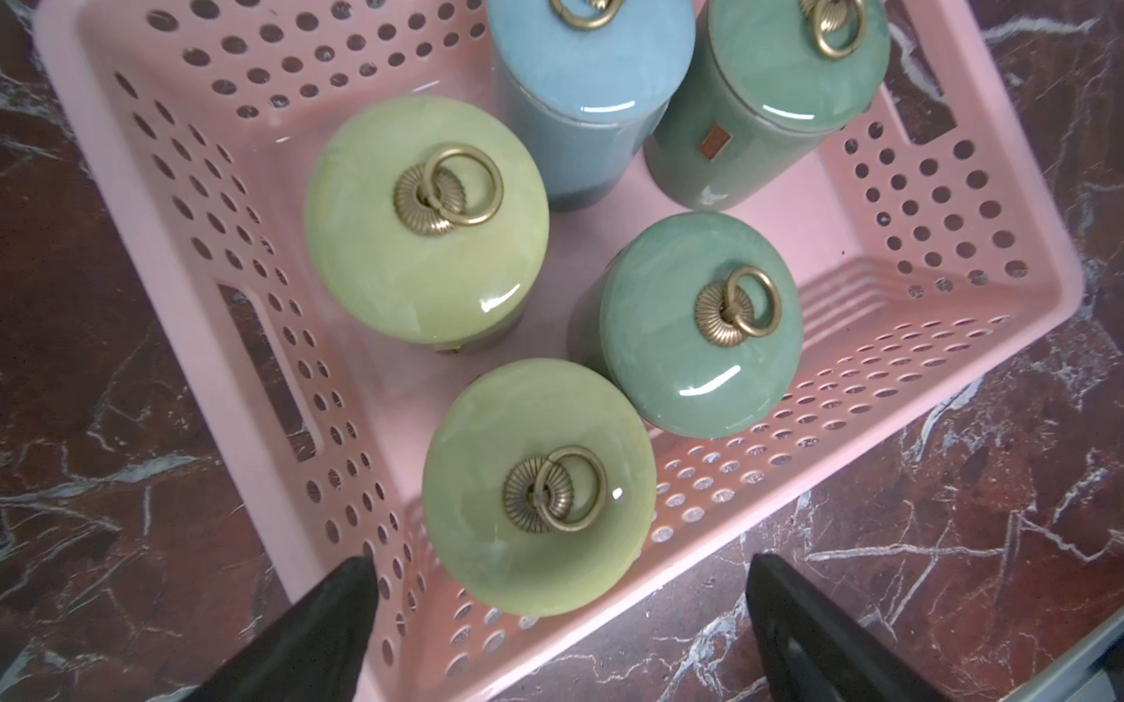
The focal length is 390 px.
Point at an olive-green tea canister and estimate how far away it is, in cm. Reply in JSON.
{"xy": [427, 215], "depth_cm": 12.0}
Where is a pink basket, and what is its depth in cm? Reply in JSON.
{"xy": [205, 110], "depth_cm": 17.3}
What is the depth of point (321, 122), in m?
0.21
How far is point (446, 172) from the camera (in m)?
0.12
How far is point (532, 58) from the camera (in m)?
0.14
